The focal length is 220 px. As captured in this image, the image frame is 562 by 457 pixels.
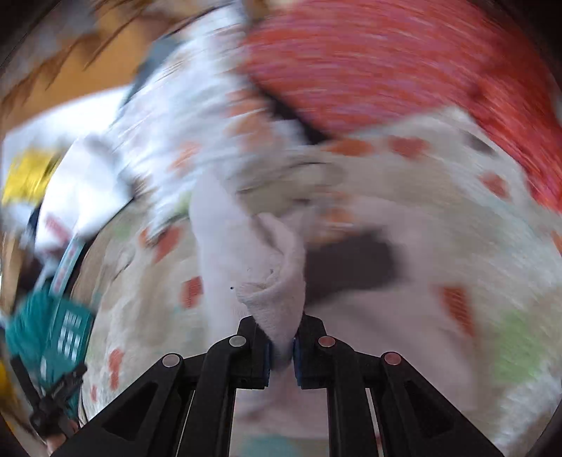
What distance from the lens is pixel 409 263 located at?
20.7cm

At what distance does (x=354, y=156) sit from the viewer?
362mm

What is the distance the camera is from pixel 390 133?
14.41 inches

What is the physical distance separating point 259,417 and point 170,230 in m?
0.447

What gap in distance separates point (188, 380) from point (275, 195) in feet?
1.170

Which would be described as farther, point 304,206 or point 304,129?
point 304,129

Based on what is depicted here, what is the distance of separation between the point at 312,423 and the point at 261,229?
18.3 cm

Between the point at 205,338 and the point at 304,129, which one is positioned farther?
the point at 304,129

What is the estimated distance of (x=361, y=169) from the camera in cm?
33.6

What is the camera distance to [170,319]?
0.324 meters

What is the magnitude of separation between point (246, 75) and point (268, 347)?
0.484 meters

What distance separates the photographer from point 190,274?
0.367 meters

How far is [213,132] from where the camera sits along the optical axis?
1.240 feet

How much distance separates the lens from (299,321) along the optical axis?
0.095 m

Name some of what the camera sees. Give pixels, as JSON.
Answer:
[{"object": "white garment", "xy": [278, 292]}]

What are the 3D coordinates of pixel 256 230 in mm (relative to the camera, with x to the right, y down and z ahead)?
(-13, -7, 134)

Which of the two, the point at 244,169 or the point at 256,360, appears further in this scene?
the point at 244,169

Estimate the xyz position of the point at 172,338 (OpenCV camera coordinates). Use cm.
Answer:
(-17.1, 15.7, 29.6)
